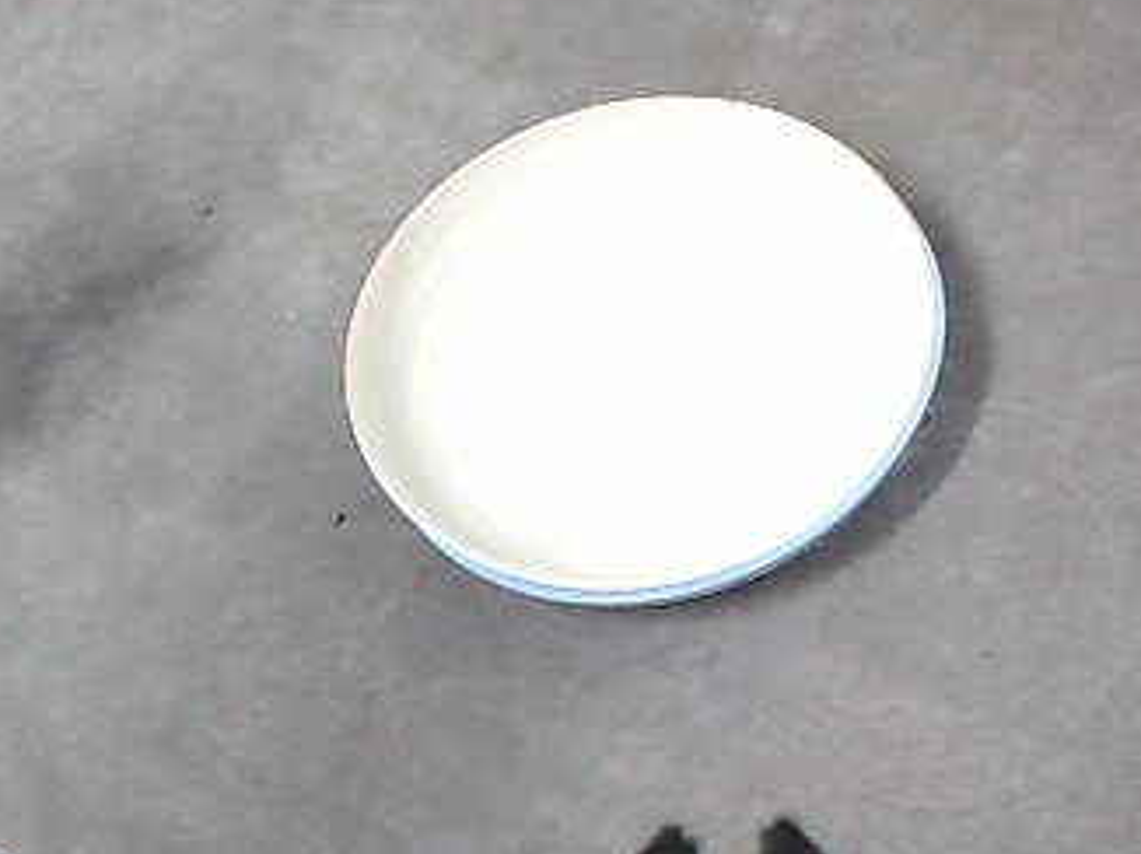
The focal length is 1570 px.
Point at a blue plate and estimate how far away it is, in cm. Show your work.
Location: (883, 449)
Opposite edges: (441, 552), (846, 147)
Size in pixels = sqrt((846 - 441)^2 + (552 - 147)^2) = 573 px
Real size: about 19.9 cm
Distance = focal length * real size / size in pixels = 1570 * 19.9 / 573 = 54.5 cm
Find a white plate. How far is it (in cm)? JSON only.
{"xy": [642, 337], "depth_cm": 54.8}
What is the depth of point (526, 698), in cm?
50.1
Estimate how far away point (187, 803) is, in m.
0.51
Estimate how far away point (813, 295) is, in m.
0.54
